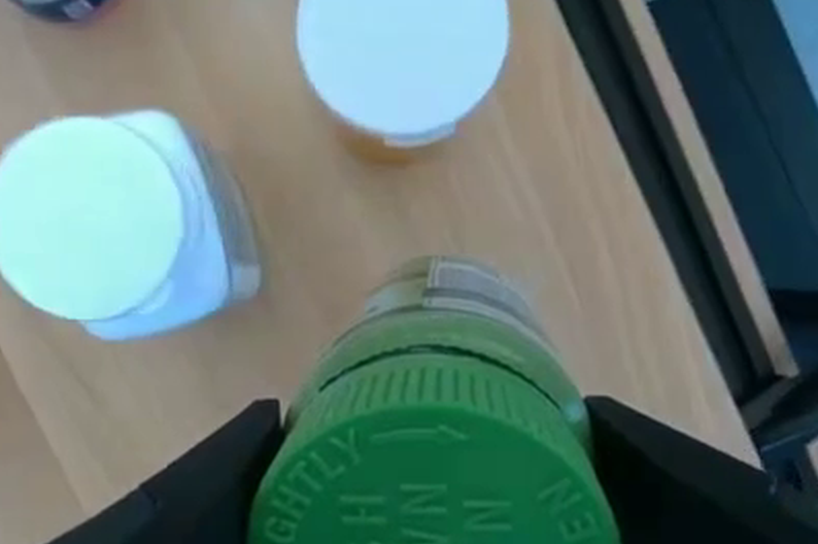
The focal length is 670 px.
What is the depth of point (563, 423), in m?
0.081
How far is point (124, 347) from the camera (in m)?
0.211
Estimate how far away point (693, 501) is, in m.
0.072
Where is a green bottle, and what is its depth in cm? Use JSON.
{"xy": [415, 514], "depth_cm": 7.5}
